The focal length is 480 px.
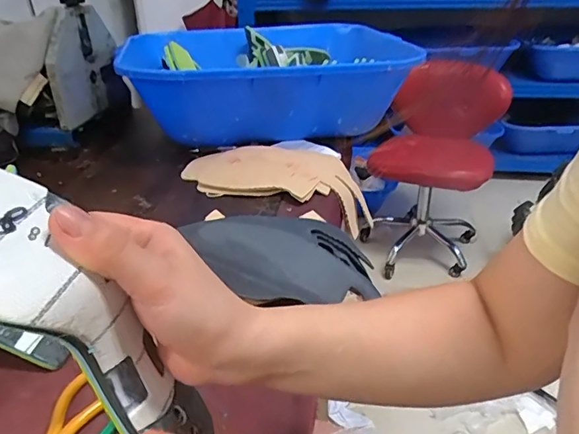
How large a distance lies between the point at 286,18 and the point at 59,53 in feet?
4.80

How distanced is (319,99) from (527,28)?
1.73 metres

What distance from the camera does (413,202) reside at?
2012 mm

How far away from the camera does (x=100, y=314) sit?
229mm

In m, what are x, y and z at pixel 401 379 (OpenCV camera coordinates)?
(0.072, 0.104, 0.307)

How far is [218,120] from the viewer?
2.885 ft

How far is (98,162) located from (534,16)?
2099 mm

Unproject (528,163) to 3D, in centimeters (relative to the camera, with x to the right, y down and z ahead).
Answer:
(108.3, -24.2, 217.8)

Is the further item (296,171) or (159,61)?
(159,61)

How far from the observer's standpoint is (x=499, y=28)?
212.2 cm

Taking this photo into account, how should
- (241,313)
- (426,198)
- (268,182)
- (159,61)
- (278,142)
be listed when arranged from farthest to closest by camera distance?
(426,198) → (159,61) → (278,142) → (268,182) → (241,313)

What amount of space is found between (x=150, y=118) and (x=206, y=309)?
36.64 inches

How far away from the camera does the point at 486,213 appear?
208.4 cm

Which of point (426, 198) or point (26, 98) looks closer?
point (26, 98)

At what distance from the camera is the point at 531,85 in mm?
2058

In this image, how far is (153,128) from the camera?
109.7 cm

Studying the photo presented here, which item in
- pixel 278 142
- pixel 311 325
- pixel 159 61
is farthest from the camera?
pixel 159 61

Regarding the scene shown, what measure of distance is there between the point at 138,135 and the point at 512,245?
90.7 cm

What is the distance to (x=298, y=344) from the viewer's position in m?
0.27

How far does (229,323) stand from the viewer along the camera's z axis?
0.820 feet

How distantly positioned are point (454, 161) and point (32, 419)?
4.840ft

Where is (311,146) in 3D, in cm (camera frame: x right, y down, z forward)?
(4.4, -13.8, 93.7)

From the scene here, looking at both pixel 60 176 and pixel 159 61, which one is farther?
pixel 159 61
